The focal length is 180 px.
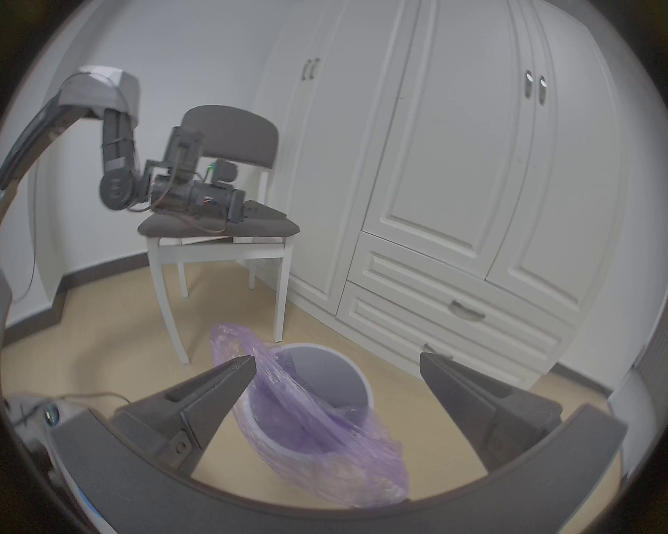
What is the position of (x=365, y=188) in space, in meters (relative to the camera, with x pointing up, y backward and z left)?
(0.247, -0.536, -0.098)

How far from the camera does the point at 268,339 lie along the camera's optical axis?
0.64 metres

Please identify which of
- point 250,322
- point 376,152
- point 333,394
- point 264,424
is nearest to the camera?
point 264,424

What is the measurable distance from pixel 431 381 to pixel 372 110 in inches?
26.32

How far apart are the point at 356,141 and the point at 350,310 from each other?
0.60 meters

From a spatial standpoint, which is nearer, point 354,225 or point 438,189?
point 438,189

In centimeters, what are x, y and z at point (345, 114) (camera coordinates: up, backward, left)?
(51.6, -49.8, -3.8)

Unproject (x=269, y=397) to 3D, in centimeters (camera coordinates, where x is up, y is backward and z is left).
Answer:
(-21.5, -24.7, 10.8)

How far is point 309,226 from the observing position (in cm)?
69.0

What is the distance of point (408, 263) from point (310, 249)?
380 millimetres

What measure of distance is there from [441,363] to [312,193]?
670 mm

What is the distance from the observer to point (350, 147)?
0.52 metres

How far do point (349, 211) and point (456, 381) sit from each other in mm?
574

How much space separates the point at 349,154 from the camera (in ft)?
1.75

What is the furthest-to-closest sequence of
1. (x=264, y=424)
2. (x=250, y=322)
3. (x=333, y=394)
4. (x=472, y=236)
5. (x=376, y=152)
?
(x=250, y=322)
(x=376, y=152)
(x=472, y=236)
(x=333, y=394)
(x=264, y=424)

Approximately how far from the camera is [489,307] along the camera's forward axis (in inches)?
15.97

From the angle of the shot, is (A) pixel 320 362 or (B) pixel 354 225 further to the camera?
(B) pixel 354 225

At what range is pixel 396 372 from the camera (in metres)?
0.61

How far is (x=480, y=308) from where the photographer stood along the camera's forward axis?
42.1 centimetres

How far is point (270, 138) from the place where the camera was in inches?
23.87

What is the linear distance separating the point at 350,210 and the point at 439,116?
39.5 centimetres

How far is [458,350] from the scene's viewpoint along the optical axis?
1.586 ft

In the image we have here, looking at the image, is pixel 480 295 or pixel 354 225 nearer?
pixel 480 295
